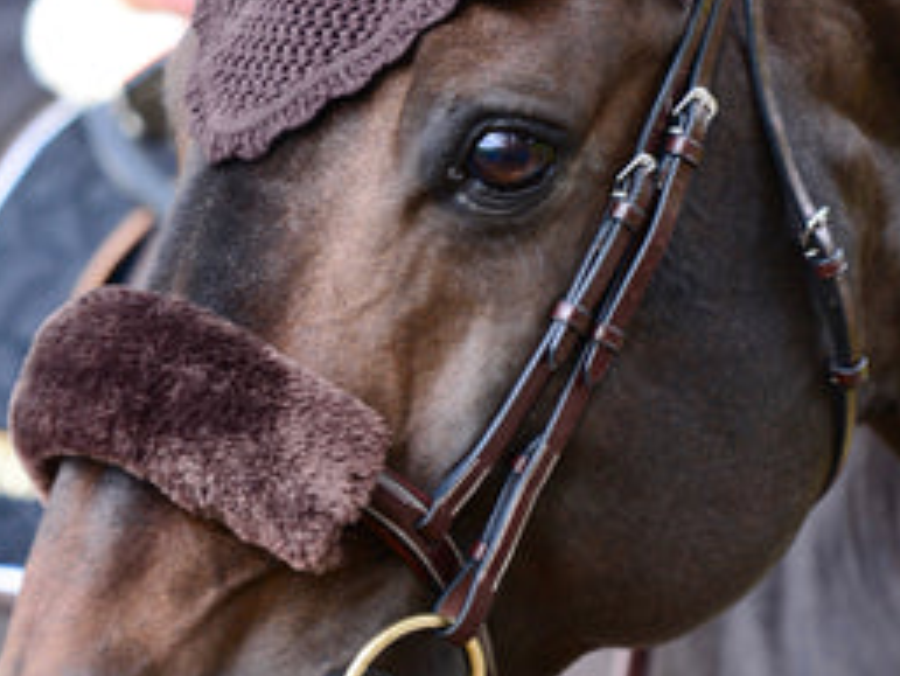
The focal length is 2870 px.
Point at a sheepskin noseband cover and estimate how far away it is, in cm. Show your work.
Location: (201, 422)
Edge pixels: (33, 348), (369, 492)
Size in the image = sqrt((369 - 33)^2 + (492 - 348)^2) = 366 px
Physical size: about 17.0 cm
Distance = focal length * physical size / size in the image = 2870 * 17.0 / 366 = 133.3 cm
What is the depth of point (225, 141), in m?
1.387
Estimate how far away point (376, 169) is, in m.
1.382
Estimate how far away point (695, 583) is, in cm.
148.9
